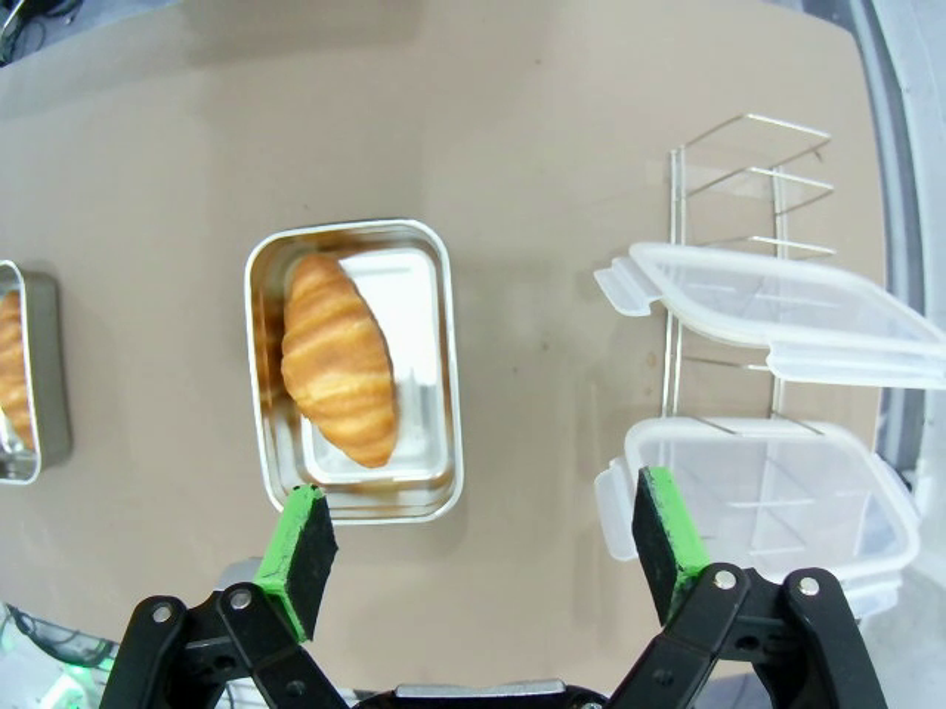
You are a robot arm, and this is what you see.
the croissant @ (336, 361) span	0.13 meters
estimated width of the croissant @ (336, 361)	0.07 meters
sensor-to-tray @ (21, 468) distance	0.37 meters
